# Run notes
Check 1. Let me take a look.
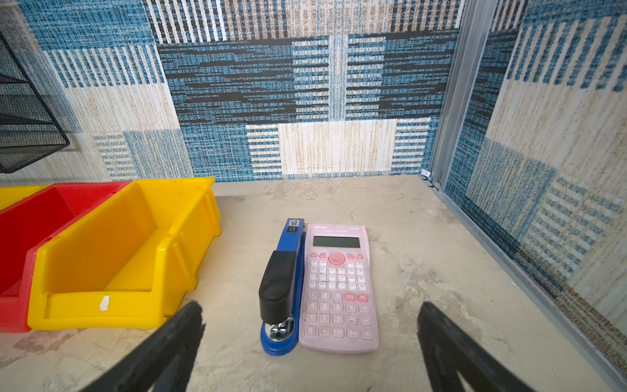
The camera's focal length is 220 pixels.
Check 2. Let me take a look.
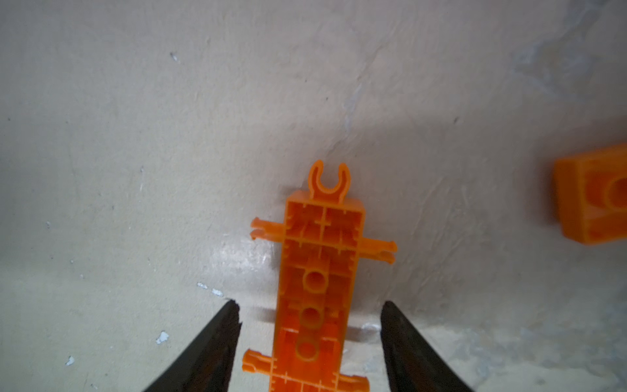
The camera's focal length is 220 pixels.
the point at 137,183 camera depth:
12.3 centimetres
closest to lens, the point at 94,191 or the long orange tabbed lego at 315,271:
the long orange tabbed lego at 315,271
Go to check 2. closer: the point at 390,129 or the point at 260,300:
the point at 390,129
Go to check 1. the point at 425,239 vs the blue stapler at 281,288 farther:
the point at 425,239
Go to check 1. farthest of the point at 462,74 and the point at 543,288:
the point at 462,74
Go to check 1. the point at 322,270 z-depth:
25.4 centimetres
